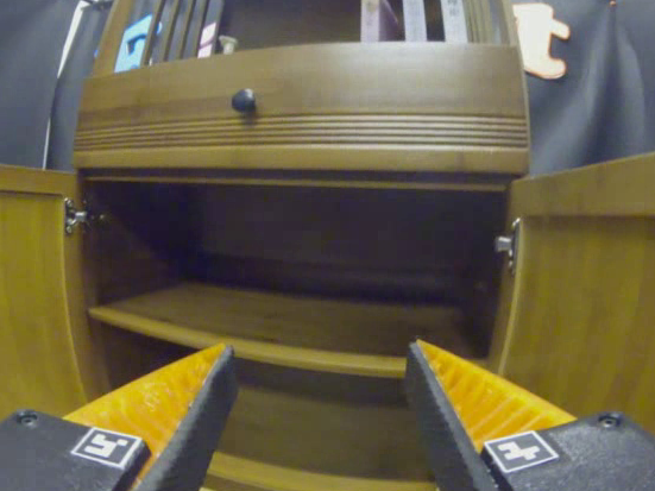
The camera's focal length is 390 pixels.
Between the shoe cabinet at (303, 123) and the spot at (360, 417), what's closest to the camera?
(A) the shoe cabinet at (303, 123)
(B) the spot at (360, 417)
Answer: A
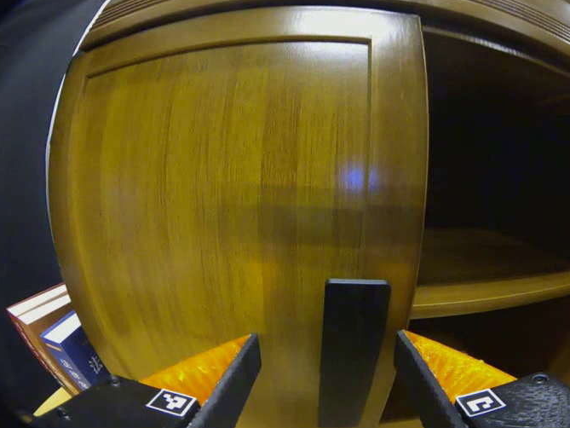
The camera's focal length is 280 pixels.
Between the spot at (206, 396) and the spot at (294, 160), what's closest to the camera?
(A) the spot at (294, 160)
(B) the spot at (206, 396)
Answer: B
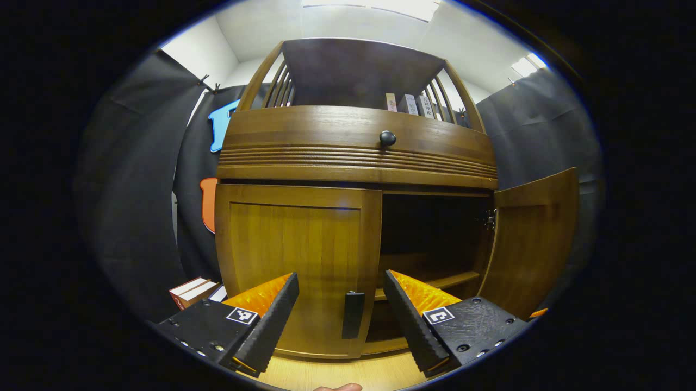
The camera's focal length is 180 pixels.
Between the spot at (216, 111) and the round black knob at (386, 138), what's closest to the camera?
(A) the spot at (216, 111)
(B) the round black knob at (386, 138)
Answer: B
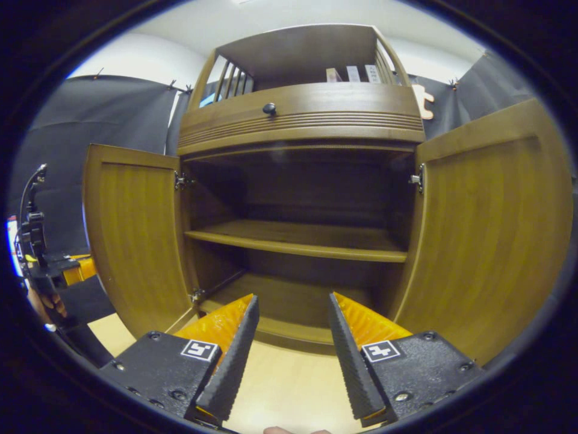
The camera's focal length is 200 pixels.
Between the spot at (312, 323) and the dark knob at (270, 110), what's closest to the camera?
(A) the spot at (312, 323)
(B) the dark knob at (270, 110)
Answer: B
